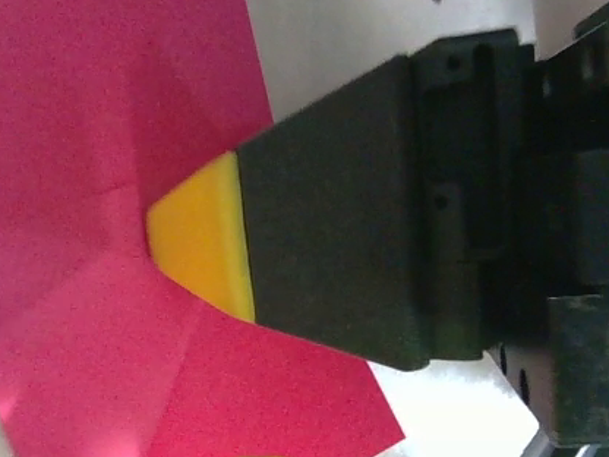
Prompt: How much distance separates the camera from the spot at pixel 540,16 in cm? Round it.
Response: 12

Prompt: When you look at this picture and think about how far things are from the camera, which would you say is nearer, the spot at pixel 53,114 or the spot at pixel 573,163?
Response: spot at pixel 573,163

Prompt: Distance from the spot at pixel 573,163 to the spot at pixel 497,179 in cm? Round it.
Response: 3

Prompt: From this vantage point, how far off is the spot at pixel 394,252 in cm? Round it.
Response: 11

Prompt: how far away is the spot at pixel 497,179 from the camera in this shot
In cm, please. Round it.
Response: 11

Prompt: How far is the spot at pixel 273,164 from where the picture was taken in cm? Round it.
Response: 11

